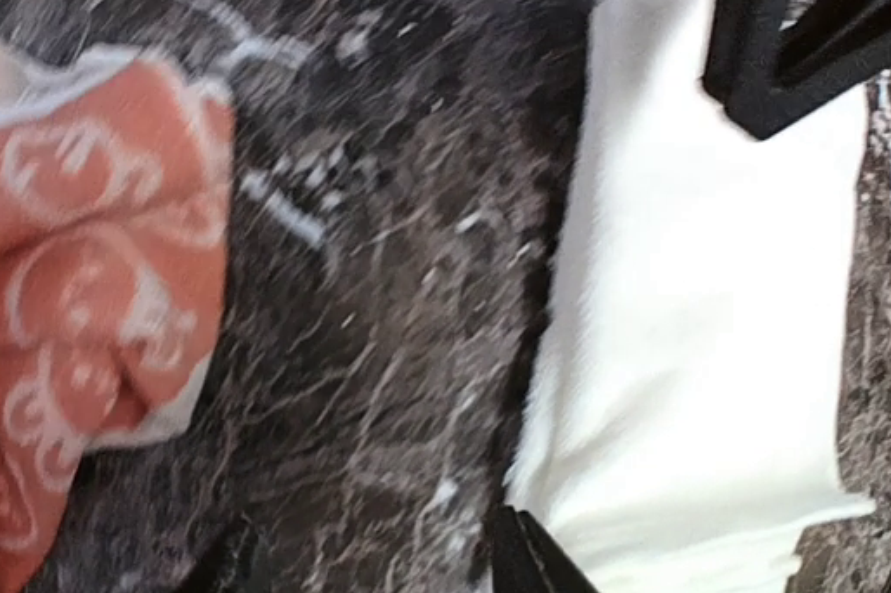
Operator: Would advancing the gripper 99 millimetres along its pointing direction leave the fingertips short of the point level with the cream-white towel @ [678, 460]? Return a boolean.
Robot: False
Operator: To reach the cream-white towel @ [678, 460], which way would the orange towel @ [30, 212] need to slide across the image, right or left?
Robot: right
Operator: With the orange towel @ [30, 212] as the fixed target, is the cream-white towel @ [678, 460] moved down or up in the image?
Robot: up
